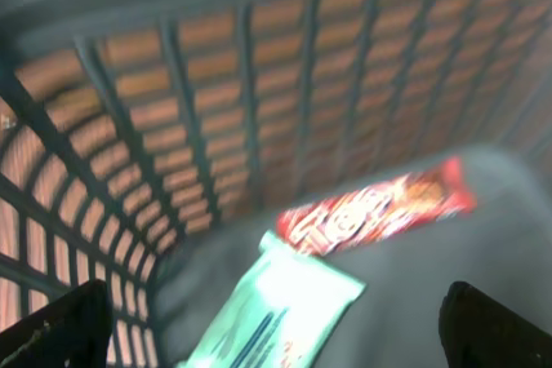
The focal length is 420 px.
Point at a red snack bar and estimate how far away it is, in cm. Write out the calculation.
Pixel: (357, 218)
Edge pixels: (366, 187), (382, 238)
Size in pixels = √((382 − 366)² + (238 − 187)²) = 53 px
Real size ≈ 4.7 cm
Depth = focal length × real size / size in pixels = 420 × 4.7 / 53 = 37.2 cm
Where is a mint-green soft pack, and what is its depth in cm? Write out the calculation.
Pixel: (275, 322)
Edge pixels: (226, 304), (311, 360)
Size in pixels = √((311 − 226)² + (360 − 304)²) = 102 px
Real size ≈ 7.7 cm
Depth = focal length × real size / size in pixels = 420 × 7.7 / 102 = 31.7 cm
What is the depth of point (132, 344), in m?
0.266
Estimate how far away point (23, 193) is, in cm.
18.8
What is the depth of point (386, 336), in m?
0.318
